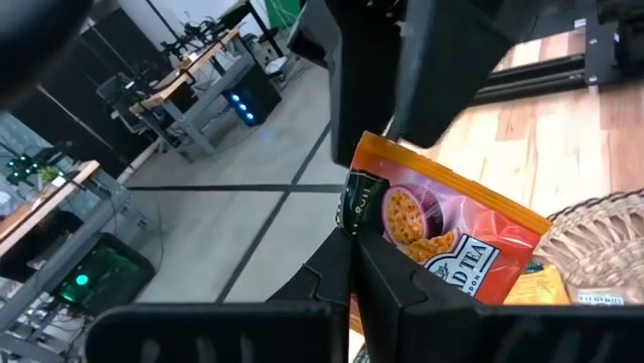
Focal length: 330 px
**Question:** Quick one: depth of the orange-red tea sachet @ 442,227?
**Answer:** roughly 105 mm

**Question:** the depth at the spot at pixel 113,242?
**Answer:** roughly 2257 mm

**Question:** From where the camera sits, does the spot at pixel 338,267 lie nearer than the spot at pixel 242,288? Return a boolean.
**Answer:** true

